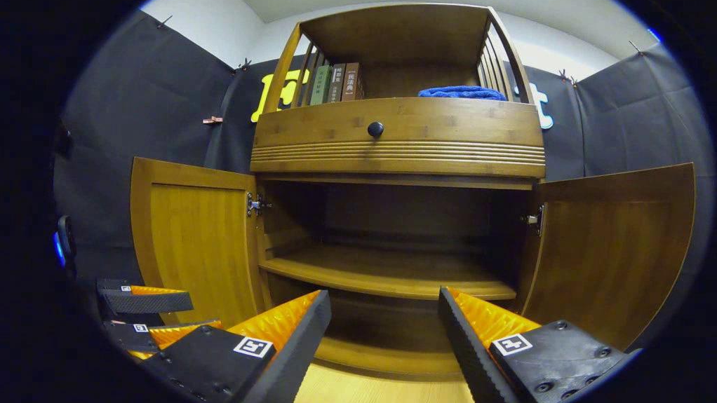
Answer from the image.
Prompt: How far off is the spot at pixel <365, 214> from whoever took this picture, in millimetres? Return JSON.
Response: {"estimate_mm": 773}

Prompt: Along the viewing direction, how far away is the spot at pixel <468, 165>, in millimetres? Return JSON.
Response: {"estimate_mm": 292}

Prompt: Where along the depth axis is the spot at pixel <239, 220>, counting from the camera, in millimetres? Return JSON.
Response: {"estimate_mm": 407}

Prompt: What's the distance to the spot at pixel <219, 110> from the camera position, in millimetres? Return JSON.
Response: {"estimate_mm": 909}

Prompt: Looking at this photo, what's the depth of the spot at pixel <348, 188>, in millimetres? Return JSON.
Response: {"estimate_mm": 787}

Prompt: depth of the spot at pixel <421, 50>
(in millimetres) Return JSON.
Response: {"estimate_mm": 580}

